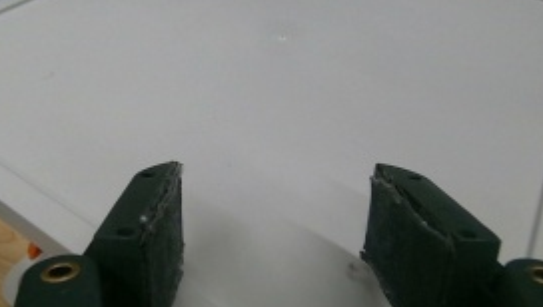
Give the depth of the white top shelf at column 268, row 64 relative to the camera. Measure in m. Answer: 0.186 m.
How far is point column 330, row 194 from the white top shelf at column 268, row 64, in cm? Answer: 7.3 cm.
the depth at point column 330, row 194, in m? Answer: 0.138 m.
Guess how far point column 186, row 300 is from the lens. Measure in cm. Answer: 9.0 cm.
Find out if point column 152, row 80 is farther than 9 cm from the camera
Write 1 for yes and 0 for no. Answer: 1
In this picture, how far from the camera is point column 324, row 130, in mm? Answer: 160 mm.
